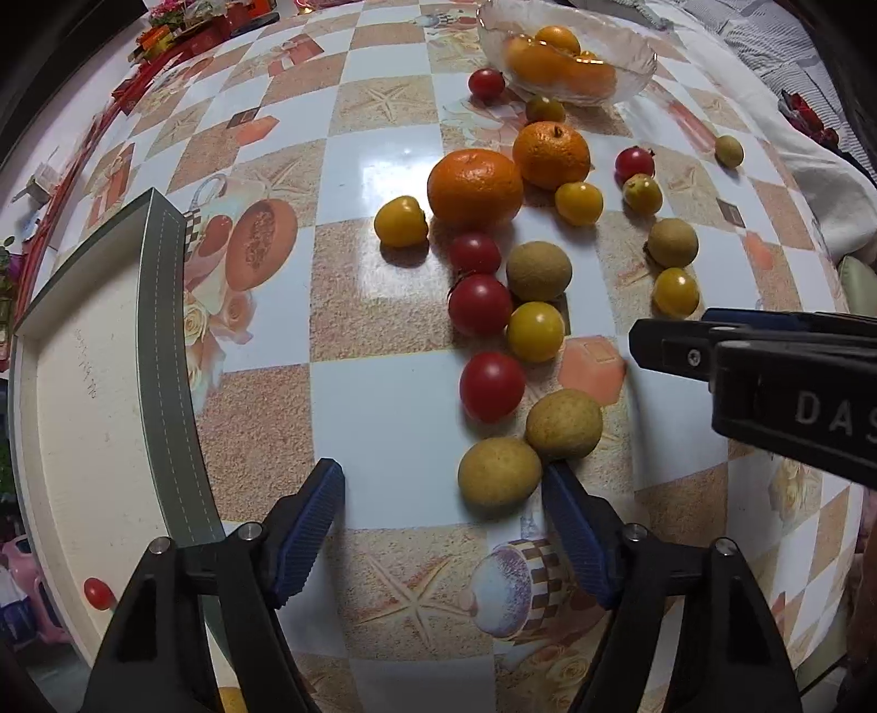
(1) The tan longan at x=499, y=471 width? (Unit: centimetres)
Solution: About 2.7cm.
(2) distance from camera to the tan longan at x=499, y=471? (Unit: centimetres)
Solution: Depth: 9.9cm.
